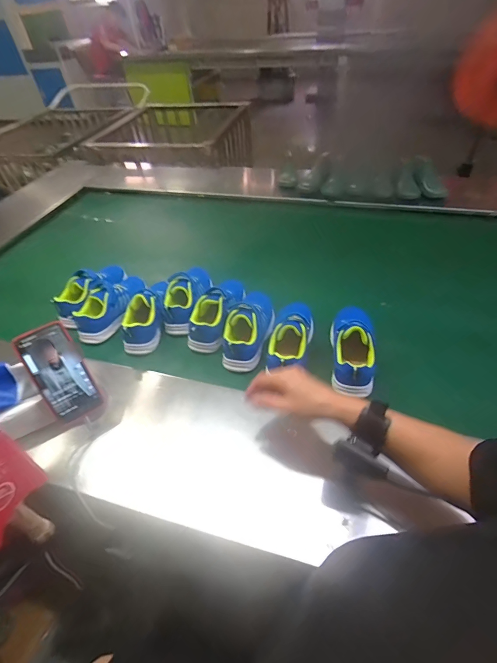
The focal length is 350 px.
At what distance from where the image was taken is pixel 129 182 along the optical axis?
1.402m

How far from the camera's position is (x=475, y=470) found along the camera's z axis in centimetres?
35.5

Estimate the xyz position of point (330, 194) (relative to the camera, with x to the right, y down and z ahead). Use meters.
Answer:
(0.268, -0.445, 1.140)

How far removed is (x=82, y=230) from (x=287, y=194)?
0.711 meters

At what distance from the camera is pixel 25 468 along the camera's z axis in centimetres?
31.1

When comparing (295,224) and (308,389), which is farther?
(295,224)

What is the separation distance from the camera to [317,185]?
1.138 metres

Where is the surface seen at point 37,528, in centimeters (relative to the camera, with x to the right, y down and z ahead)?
(-21.2, 19.9, 35.3)

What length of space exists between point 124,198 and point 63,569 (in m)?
1.133

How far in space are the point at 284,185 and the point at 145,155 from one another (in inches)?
27.35

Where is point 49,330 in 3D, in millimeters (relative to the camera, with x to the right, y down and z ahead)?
(-322, -1, 567)

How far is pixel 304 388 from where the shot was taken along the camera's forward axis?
1.547 feet

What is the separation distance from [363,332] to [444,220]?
66.4 centimetres

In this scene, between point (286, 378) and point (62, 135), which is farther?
point (62, 135)

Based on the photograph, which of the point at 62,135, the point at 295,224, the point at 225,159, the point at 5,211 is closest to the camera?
the point at 295,224

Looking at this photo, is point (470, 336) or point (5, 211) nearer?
point (470, 336)

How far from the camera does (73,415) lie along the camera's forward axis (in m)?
0.574

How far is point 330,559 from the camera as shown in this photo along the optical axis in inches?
11.27

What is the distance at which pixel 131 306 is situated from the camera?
74.9 cm

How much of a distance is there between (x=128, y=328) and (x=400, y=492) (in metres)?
0.551

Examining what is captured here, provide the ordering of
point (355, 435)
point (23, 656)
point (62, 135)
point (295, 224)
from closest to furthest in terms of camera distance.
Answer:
point (355, 435), point (23, 656), point (295, 224), point (62, 135)

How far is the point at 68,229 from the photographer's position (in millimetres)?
1154

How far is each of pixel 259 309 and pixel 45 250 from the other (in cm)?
77.7
